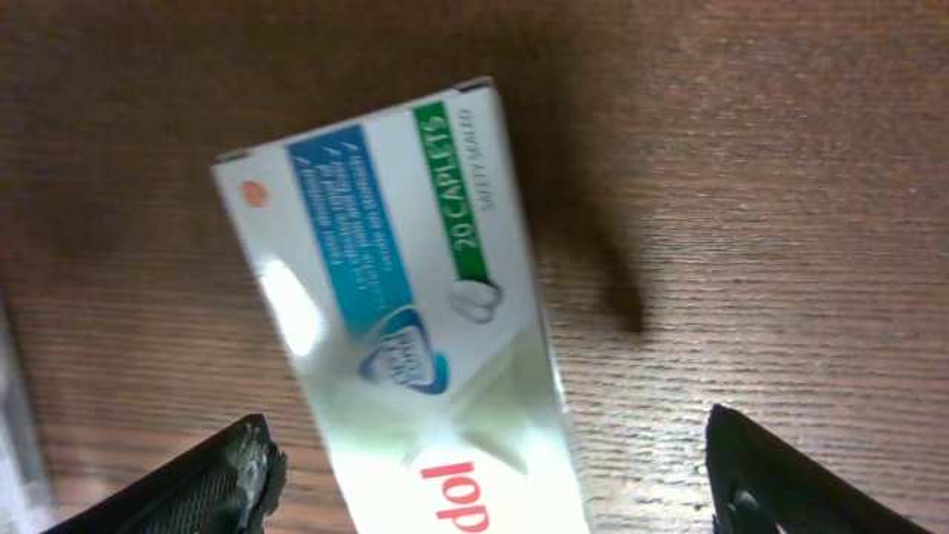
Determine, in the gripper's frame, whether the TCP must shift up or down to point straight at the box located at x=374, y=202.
up
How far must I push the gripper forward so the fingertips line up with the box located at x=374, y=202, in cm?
~0.8 cm
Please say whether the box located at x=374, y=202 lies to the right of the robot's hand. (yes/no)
no
